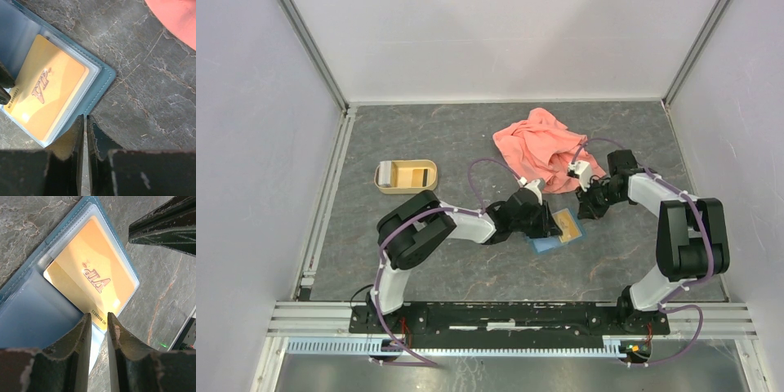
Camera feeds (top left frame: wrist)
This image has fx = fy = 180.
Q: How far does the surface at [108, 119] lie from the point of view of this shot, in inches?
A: About 6.5 in
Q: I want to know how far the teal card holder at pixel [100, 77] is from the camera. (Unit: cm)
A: About 15.3 cm
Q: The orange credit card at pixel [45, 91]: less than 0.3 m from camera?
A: Yes
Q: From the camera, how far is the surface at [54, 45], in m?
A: About 0.149 m
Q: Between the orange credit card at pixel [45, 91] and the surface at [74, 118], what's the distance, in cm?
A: About 3.6 cm
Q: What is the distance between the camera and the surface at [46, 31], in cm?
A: About 15.1 cm
